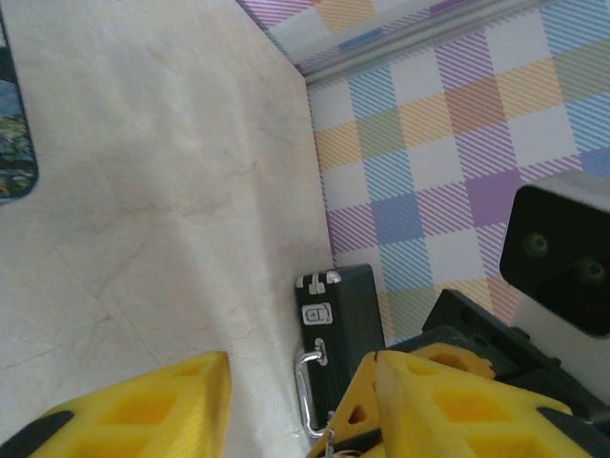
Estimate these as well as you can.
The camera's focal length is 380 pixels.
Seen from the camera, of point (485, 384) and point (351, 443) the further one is point (351, 443).
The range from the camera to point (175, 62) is 37.8 cm.
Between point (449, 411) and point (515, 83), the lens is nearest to point (449, 411).
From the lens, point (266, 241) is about 47.8 cm away.
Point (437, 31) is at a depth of 68.7 cm.
